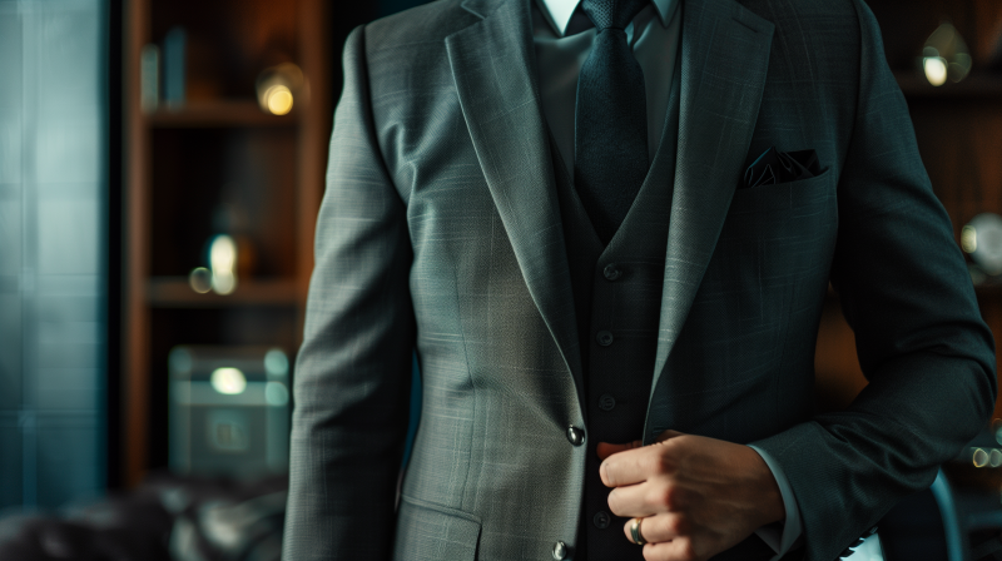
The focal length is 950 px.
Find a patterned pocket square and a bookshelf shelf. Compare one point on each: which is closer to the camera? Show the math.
Patterned pocket square: pixel (780, 168), depth ≈ 77.3 cm
Bookshelf shelf: pixel (209, 299), depth ≈ 220.7 cm
Comparison: 77.3 < 220.7
Closer to the camera: patterned pocket square
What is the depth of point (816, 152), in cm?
78.8
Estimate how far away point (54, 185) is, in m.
2.395
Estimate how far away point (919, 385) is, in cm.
78.3
